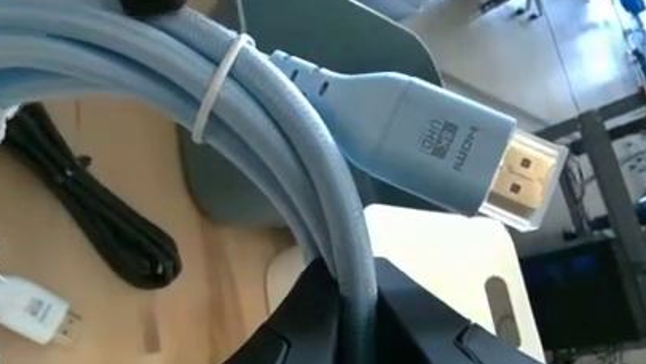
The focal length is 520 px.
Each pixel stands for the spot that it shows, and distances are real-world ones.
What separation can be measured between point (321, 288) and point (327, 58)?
0.319m

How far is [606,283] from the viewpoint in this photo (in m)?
2.253

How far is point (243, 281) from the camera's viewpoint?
1.002ft

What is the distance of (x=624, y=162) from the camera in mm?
2960

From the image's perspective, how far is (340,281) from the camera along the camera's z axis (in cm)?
9.0

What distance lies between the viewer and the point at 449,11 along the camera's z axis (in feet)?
9.903

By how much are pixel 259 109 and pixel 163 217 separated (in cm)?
20.5

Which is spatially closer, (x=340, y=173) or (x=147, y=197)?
(x=340, y=173)

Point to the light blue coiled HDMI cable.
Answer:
[125,123]

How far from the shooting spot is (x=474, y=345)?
0.071 metres

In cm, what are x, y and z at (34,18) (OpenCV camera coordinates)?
(-5.1, -2.9, 9.1)

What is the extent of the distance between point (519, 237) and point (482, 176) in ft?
8.997

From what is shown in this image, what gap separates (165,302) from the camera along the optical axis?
0.865ft

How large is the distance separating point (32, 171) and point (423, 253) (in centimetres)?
22.9

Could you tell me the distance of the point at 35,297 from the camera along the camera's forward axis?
20.8 cm

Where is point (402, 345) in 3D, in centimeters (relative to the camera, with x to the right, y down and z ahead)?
(1.2, 2.5, 7.8)

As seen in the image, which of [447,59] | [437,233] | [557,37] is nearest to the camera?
[437,233]

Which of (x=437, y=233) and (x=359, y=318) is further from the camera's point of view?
(x=437, y=233)
